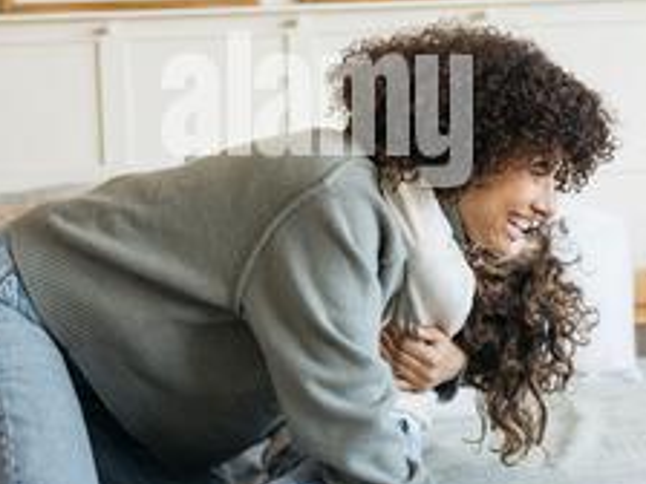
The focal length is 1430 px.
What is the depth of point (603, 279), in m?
2.766
